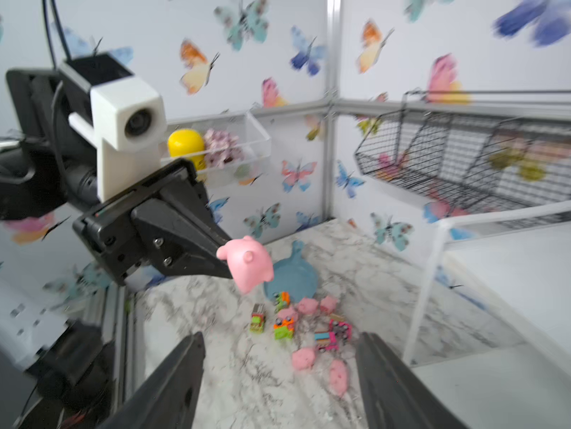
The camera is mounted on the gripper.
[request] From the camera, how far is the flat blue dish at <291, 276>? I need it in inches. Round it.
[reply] Approximately 27 inches.
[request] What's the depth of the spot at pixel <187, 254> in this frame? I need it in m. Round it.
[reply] Approximately 0.18 meters.
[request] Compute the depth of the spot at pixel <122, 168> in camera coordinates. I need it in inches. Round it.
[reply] Approximately 6 inches.
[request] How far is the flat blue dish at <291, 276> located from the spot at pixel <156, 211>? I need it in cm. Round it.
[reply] Approximately 55 centimeters.
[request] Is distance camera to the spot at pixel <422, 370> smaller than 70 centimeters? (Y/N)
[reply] Y.
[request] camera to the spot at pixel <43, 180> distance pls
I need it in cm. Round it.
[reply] Approximately 20 centimeters.
